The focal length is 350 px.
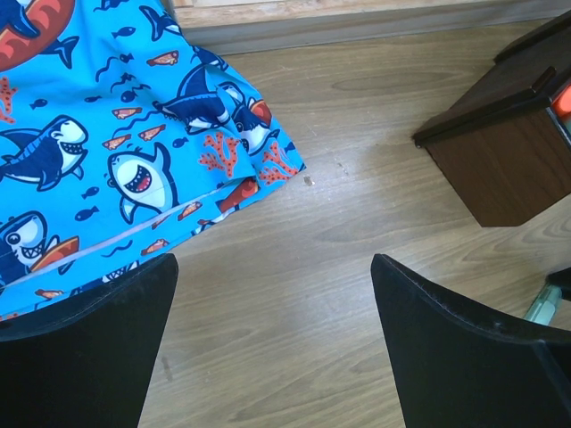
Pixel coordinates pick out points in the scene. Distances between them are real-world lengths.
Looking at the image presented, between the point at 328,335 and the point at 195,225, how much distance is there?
16.6cm

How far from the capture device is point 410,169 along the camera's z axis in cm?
37.9

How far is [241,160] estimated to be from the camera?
0.297 meters

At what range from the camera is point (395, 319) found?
0.390 feet

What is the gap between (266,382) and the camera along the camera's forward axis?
0.321 meters

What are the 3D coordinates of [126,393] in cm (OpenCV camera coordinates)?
(-4.9, 5.3, 10.5)

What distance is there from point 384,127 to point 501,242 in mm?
197

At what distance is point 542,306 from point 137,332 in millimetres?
457

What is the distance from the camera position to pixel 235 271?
1.051ft

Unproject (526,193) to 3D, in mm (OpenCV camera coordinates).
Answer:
(221, -23, 320)

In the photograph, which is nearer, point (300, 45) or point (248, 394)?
point (248, 394)

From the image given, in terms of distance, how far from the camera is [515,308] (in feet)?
1.331

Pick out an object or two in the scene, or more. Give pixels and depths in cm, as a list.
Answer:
- blue shark-patterned cloth [108,134]: 29.6 cm

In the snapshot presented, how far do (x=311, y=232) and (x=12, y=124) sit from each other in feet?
0.864

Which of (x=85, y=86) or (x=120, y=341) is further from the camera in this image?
(x=85, y=86)

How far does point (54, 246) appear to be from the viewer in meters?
0.273

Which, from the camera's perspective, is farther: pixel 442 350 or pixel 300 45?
pixel 300 45

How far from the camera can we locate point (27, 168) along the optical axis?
0.903 ft
